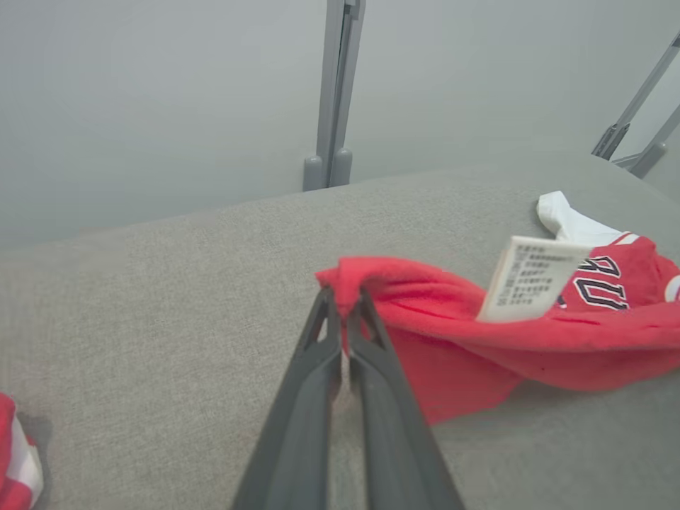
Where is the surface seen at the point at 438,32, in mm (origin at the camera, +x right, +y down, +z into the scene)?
(181, -412, 629)

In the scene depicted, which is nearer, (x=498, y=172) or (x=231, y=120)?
(x=498, y=172)

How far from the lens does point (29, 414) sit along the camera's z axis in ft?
0.714

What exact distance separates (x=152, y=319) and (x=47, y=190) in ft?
1.368

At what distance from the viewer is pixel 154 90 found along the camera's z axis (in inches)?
19.60

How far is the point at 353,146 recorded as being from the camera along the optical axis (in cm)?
75.4

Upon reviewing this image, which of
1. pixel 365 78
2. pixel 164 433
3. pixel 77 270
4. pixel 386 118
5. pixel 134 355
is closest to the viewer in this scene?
pixel 164 433

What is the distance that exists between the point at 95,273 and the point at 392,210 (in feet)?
0.975

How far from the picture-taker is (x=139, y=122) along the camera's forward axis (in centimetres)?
51.9

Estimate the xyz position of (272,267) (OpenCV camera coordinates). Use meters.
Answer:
(-0.061, 0.012, 0.325)

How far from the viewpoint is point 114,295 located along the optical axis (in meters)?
0.289

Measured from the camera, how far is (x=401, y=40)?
24.15 inches

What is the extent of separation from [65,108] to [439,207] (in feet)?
1.673

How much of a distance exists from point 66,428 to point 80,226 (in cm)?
48.2

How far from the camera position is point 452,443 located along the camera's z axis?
23.5 cm

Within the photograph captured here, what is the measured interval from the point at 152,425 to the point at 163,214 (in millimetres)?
506

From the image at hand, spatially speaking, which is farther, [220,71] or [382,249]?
[220,71]

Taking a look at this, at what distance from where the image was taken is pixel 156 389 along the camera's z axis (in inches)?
9.36

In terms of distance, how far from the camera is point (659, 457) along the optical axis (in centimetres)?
25.0

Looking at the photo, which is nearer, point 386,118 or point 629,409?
point 629,409

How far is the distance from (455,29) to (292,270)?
0.597 meters

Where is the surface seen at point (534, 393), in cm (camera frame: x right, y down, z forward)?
(14.9, 10.7, 26.6)

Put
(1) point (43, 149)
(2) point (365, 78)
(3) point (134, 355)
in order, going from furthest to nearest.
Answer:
(2) point (365, 78) > (1) point (43, 149) > (3) point (134, 355)
